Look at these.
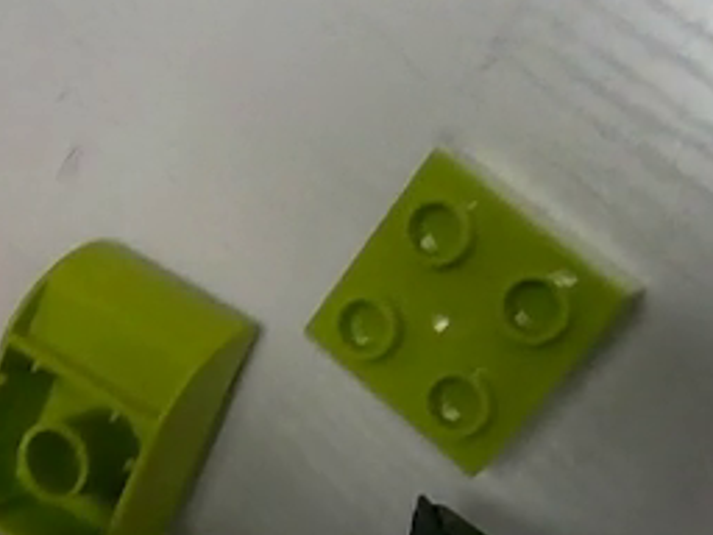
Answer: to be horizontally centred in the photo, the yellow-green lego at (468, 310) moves left.
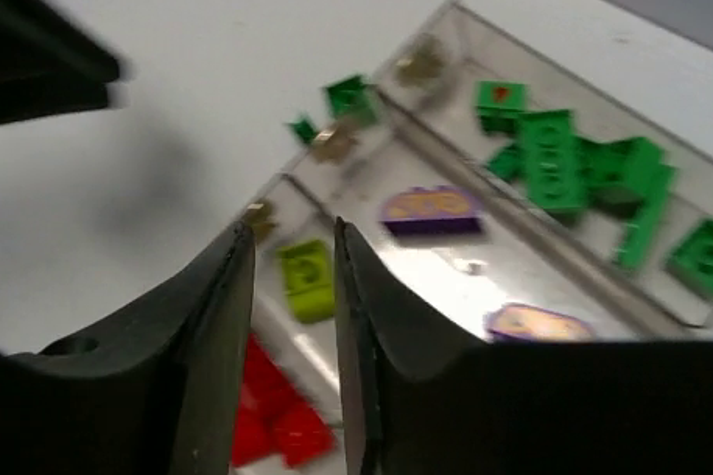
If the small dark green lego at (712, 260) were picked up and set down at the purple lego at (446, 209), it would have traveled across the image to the left.
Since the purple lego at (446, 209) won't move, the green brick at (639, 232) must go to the left in the image to meet it.
